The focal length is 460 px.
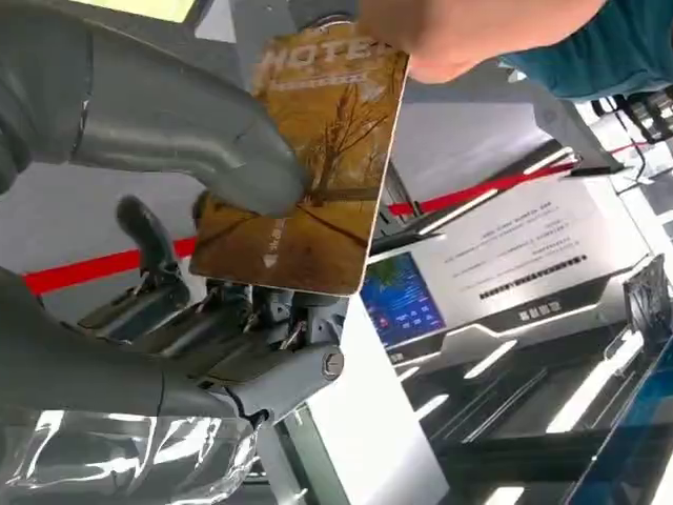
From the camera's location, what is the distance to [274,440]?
3659mm

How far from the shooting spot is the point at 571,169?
115.86 inches

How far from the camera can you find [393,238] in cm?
139.2

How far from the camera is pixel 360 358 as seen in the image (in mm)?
3629

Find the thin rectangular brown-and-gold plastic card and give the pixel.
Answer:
(304, 174)
